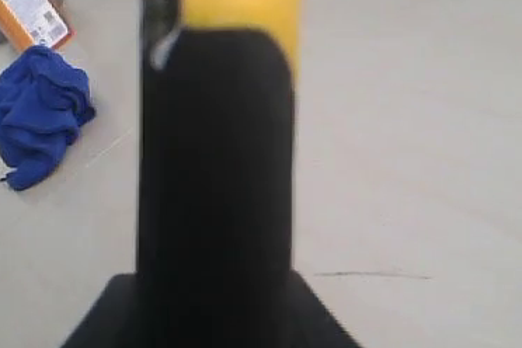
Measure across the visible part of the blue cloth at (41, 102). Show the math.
Actual size ≈ 13.2 cm
Edge pixels: (1, 156), (69, 66)
Size in pixels = √((69 - 1)² + (156 - 66)²) = 113 px
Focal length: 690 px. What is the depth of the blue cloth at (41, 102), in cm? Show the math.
Distance from the camera = focal length × actual size / size in pixels = 690 × 13.2 / 113 = 80.6 cm
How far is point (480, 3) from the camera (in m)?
0.556
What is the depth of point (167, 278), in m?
0.078
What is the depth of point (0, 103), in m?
0.796
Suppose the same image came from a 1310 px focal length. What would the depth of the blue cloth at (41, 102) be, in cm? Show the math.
Distance from the camera = focal length × actual size / size in pixels = 1310 × 13.2 / 113 = 153.0 cm
